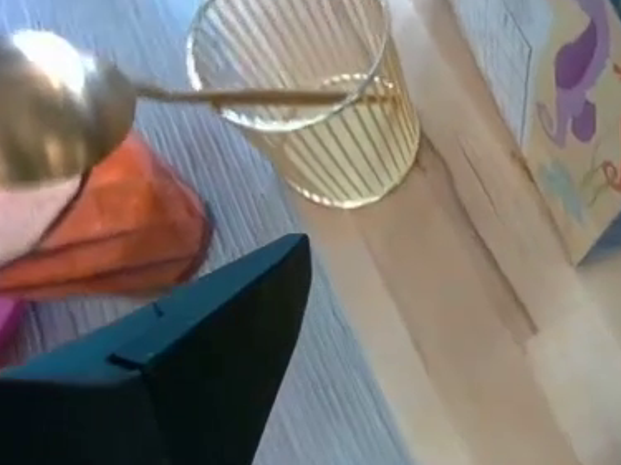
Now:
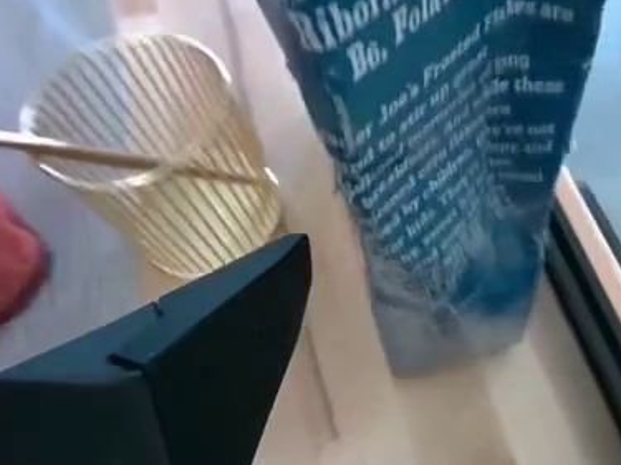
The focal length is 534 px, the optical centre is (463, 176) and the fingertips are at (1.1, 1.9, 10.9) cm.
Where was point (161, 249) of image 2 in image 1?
[320, 181]
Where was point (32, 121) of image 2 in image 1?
[194, 65]
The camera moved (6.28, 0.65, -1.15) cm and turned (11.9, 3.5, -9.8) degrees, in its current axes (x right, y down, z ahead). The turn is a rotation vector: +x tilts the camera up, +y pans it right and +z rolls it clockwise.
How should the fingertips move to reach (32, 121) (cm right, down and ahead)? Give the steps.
Same point in image 1: (194, 65)
Lens distortion: small
Corrected for the turn = (194, 65) rotated by (-11.9, -3.5, 9.8) degrees = (175, 129)
Parallax in x = 175 - 32 = 143 px
Pixels from centre = 175 - 463 = -288 px
Depth = (focal length * move right - pixels from centre * move ahead) / parallax = (534 * 6.28 - (-288) * (-1.15)) / 143 = (3353.52 - 331.2) / 143 = 3022.32 / 143 = 21.1 cm
Right of the camera ~ -17.3 cm
Down from the camera ~ -2.2 cm
Offset = (right, down, depth) - fingertips = (-17.3, -2.2, 21.1) - (1.1, 1.9, 10.9) = (-18.4, -4.1, 10.2) cm
Between the fingers? no
